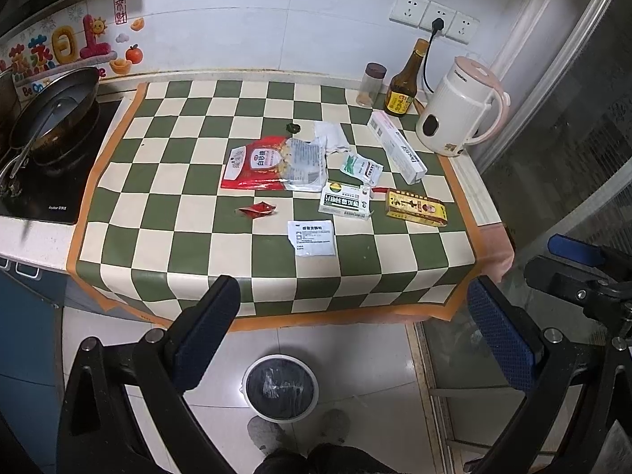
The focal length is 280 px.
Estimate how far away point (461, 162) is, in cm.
75.0
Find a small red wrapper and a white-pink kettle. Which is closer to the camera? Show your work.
Small red wrapper: at (260, 209), depth: about 49.2 cm
White-pink kettle: at (461, 102), depth: about 60.5 cm
Compare the depths: 49.2 < 60.5
Answer: small red wrapper
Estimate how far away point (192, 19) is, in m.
0.507
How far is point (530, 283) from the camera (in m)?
0.130
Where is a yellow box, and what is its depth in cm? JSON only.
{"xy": [404, 205], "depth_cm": 57.5}
